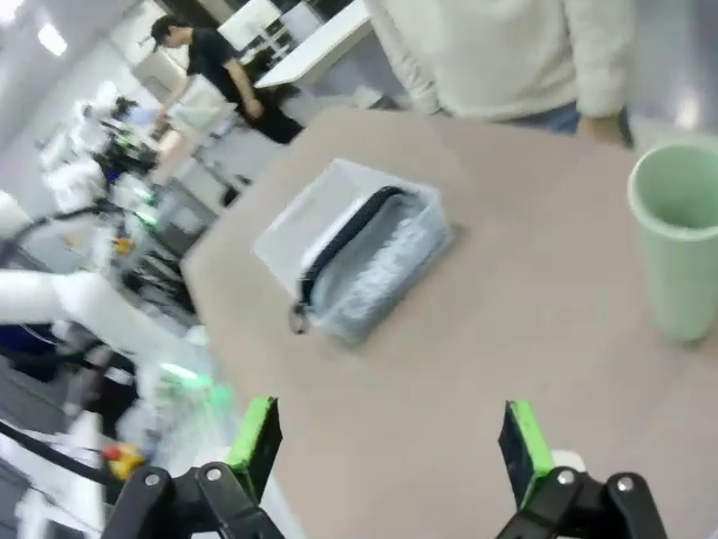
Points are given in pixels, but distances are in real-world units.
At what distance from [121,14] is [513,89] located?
536.6cm

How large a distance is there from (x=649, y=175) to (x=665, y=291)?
0.086m

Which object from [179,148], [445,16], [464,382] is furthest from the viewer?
[179,148]

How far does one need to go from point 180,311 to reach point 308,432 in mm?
2240

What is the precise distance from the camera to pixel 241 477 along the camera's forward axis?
0.321ft

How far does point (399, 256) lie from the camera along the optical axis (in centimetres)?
50.2

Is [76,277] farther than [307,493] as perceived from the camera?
Yes

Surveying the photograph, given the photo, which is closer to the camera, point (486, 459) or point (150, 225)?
point (486, 459)

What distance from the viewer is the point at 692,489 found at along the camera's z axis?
221 millimetres

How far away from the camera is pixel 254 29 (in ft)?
13.496

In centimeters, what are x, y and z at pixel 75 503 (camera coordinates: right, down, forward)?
(-70.6, 57.2, 76.0)

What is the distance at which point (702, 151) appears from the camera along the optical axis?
0.209 metres

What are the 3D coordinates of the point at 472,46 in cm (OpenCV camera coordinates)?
(17.3, -34.4, 57.1)

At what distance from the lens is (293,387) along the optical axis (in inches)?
21.71

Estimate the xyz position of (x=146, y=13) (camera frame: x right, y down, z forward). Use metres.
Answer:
(-2.825, -3.416, 4.394)

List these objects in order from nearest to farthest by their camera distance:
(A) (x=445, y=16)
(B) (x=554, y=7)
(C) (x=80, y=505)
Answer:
(B) (x=554, y=7) < (A) (x=445, y=16) < (C) (x=80, y=505)

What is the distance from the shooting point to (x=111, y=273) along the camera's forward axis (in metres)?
2.315

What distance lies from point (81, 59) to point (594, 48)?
18.935 ft

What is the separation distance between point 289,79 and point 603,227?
1634mm

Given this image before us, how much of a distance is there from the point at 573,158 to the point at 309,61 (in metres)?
1.550

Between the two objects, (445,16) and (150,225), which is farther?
(150,225)

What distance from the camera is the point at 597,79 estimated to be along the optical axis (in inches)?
18.79

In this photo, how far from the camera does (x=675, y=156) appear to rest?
0.228m
